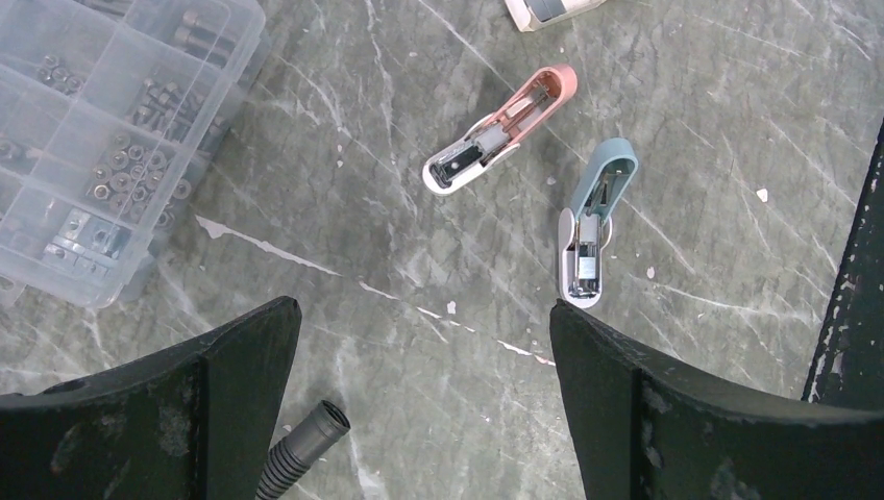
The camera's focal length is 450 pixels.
Left or right: where is the black ribbed hose relative to the jaws?
left

How far does the blue-grey mini stapler sit from the gripper fingertips?
17.8cm

If I'm looking through this camera, how far away is the black ribbed hose?
26.1cm

